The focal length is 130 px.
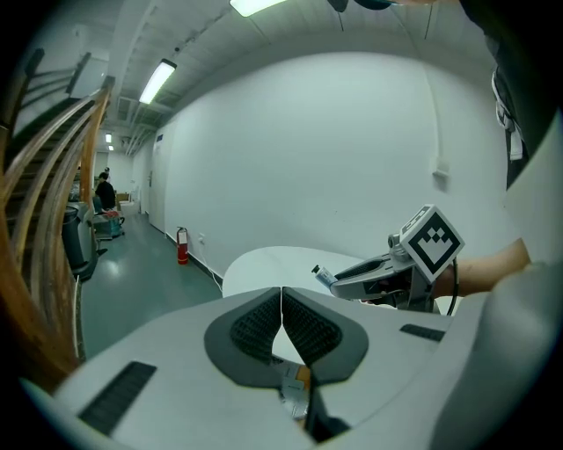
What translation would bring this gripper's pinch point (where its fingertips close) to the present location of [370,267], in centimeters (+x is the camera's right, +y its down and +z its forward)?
(15.5, 3.0, 10.0)

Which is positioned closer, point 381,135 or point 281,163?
point 381,135

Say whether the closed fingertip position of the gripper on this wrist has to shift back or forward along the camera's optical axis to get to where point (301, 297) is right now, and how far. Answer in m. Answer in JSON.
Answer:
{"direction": "back", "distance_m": 0.023}

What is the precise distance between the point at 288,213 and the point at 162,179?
254.0cm

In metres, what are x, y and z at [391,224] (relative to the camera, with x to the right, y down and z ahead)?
(0.583, 0.014, 0.587)

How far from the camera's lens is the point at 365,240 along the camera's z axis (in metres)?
0.66

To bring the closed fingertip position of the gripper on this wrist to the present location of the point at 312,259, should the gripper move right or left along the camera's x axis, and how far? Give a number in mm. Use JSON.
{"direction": "right", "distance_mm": 135}

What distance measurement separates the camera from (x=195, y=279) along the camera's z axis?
4.271 ft

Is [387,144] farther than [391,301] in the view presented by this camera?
Yes

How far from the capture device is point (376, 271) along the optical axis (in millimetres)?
165

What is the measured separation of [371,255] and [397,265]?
0.63 meters

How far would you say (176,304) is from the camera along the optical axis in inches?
35.53

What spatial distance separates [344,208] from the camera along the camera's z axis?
2.294 feet

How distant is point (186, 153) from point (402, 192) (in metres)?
2.24

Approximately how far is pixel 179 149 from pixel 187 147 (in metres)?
0.28

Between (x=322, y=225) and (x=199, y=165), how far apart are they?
4.719 ft

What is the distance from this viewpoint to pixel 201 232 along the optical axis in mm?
1374

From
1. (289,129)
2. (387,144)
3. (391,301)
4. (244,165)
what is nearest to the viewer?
(391,301)

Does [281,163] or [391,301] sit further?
[281,163]

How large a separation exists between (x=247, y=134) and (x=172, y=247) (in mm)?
2033

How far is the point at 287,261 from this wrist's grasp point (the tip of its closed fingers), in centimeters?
44.0

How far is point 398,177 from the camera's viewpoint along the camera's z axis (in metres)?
0.54

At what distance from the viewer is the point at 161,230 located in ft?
6.84

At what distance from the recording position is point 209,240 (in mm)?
1305

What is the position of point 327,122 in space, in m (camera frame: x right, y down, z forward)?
(0.281, -0.604, 0.677)

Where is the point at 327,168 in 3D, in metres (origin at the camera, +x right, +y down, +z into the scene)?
(0.267, -0.310, 0.716)

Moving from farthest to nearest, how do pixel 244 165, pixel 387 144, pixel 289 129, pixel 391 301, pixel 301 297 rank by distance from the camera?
pixel 244 165 → pixel 289 129 → pixel 387 144 → pixel 391 301 → pixel 301 297
